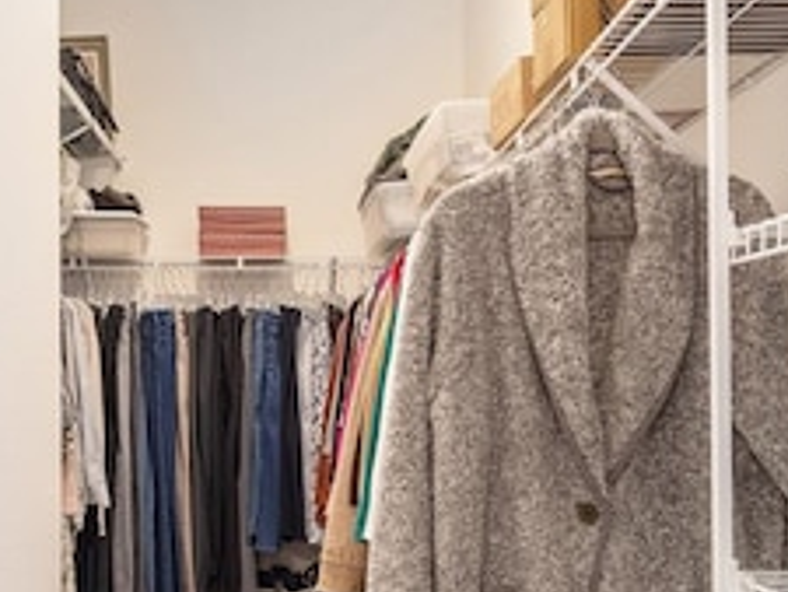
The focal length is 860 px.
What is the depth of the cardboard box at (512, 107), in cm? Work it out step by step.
Edge pixels: (535, 62), (489, 136)
Real span: about 18.0 cm
Span in the image = sqrt((535 - 489)^2 + (136 - 62)^2) = 87 px
Depth = focal length * real span / span in the image = 860 * 18.0 / 87 = 177.9 cm
